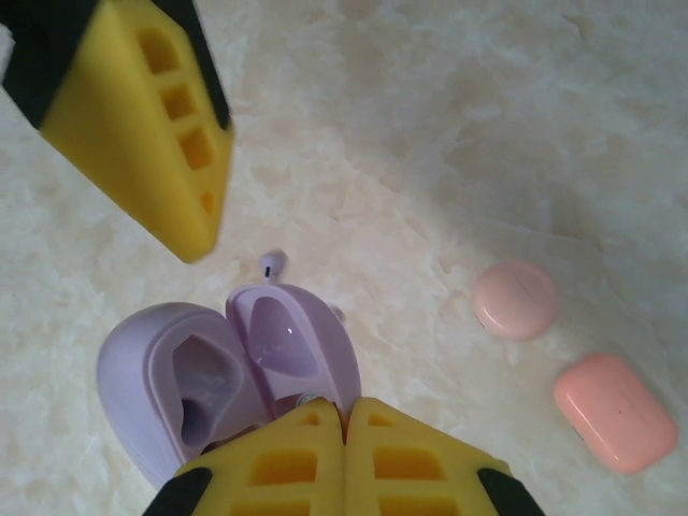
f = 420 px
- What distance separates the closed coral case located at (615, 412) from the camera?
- roughly 22.5 cm
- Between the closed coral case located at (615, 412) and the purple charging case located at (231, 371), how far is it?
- roughly 21.9 cm
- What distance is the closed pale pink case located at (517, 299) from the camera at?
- roughly 25.3 cm
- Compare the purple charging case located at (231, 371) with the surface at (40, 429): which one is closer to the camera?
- the purple charging case located at (231, 371)
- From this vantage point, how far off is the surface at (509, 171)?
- roughly 29.8 cm
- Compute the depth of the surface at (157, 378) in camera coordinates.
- roughly 8.1 cm
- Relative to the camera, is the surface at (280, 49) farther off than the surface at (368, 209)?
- yes
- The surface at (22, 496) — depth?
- roughly 28.9 cm
